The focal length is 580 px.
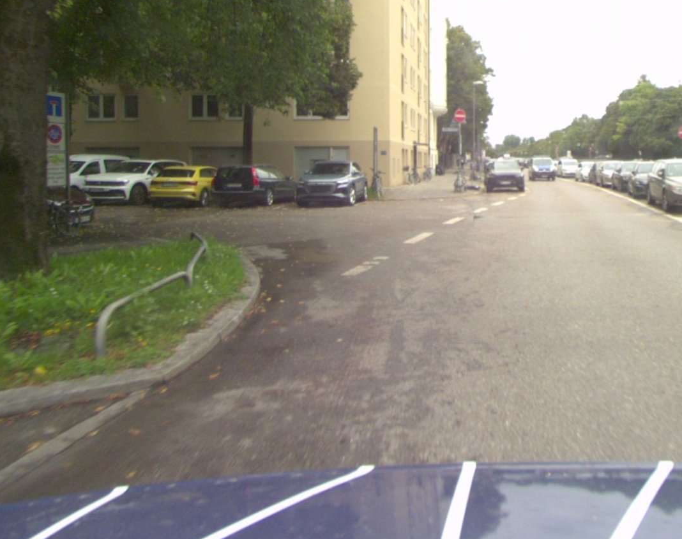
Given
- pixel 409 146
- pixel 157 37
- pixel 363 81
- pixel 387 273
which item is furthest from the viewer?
pixel 409 146

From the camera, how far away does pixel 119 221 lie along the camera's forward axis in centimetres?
1846

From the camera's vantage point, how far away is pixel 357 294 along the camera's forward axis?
761 cm

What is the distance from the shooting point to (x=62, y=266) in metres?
8.66

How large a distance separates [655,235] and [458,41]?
5555 cm

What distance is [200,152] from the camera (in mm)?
32043

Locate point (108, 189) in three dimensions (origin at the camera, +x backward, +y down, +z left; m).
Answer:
(-21.49, -2.83, 7.40)

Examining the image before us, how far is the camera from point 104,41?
15.4 meters

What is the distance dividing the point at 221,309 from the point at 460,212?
11.5m

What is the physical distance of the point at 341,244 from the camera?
1202 centimetres

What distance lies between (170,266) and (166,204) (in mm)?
14006

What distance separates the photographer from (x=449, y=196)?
997 inches

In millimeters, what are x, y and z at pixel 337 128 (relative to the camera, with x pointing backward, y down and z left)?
(-29895, -7234, -10)

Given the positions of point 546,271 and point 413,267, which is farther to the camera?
point 413,267

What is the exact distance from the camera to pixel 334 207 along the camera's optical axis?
21008 millimetres

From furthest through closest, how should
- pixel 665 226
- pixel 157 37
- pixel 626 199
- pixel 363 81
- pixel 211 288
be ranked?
pixel 363 81, pixel 626 199, pixel 157 37, pixel 665 226, pixel 211 288

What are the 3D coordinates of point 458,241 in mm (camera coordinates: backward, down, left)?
(-11695, -560, -2447)

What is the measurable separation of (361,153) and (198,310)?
24.5m

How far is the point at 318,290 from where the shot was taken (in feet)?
26.5

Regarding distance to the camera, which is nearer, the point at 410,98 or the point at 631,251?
the point at 631,251

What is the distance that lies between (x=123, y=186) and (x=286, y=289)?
49.7 ft

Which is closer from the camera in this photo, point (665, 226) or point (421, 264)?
point (421, 264)

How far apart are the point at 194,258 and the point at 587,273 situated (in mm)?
5567
